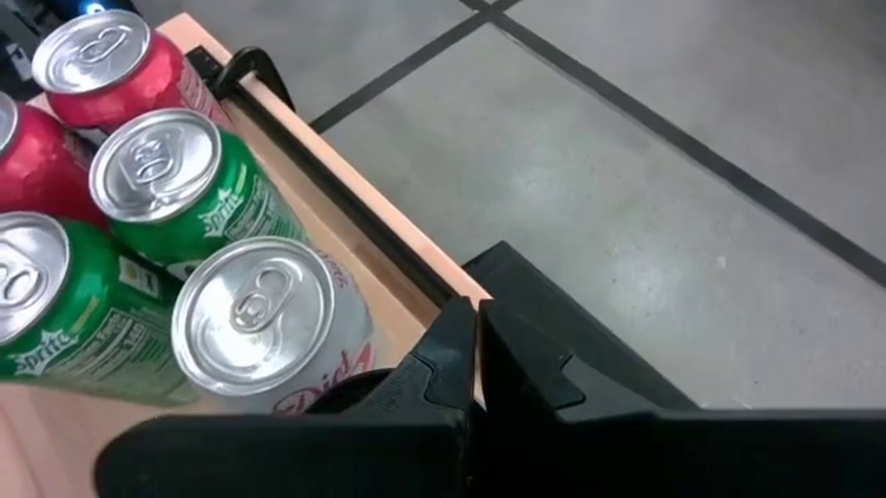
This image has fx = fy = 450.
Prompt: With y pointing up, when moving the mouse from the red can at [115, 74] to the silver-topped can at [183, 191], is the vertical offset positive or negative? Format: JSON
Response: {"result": "negative"}

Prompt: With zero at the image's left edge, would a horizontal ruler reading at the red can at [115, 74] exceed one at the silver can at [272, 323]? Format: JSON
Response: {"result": "no"}

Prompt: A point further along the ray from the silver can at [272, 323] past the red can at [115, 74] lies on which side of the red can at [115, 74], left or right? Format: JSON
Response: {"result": "left"}

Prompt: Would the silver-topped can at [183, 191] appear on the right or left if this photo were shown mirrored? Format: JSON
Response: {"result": "right"}

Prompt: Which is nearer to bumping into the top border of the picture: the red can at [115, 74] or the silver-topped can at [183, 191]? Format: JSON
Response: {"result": "the red can"}

